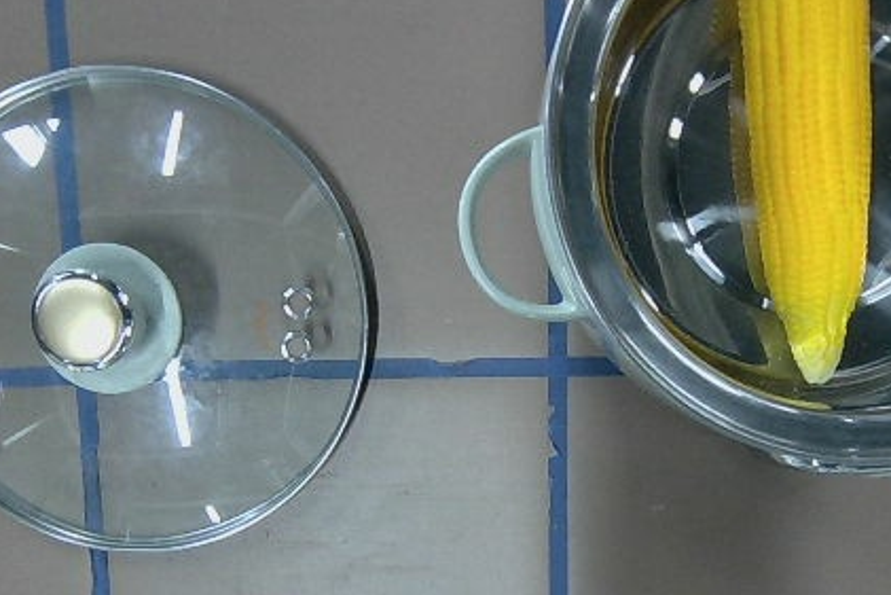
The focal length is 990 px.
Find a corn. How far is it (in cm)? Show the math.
Position in the image: (807, 132)
Edges: (749, 155), (871, 147)
Size in pixels = sqrt((871 - 749)^2 + (155 - 147)^2) = 122 px
Actual size ≈ 4.9 cm
Distance = focal length * actual size / size in pixels = 990 * 4.9 / 122 = 39.8 cm
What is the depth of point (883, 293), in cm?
45.2
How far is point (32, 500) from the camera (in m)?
0.509
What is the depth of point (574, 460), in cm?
50.6
